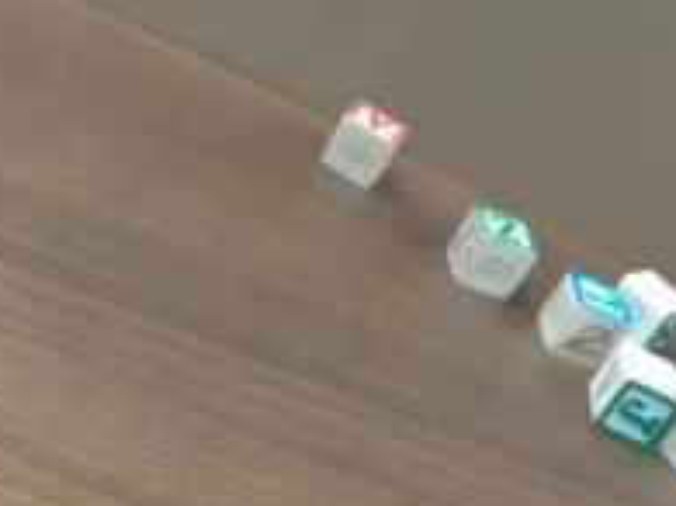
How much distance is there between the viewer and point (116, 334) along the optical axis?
39.3 cm

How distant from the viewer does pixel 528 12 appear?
0.592 meters

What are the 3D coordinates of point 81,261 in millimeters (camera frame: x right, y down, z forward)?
(-94, 3, 418)

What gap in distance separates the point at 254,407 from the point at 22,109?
0.181 m

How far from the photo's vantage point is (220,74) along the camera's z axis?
0.609m

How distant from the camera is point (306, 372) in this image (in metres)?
0.427

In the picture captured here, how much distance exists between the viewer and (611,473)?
466mm

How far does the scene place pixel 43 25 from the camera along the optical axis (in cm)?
55.9

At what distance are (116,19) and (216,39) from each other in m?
0.054

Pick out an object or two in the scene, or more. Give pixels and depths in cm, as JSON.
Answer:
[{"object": "scatter", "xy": [643, 355], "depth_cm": 49.7}]

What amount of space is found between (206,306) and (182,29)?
0.762ft

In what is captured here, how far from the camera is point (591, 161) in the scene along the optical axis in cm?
63.2

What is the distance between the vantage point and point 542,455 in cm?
45.4

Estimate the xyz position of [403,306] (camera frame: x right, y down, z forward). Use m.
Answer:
(0.029, 0.024, 0.499)
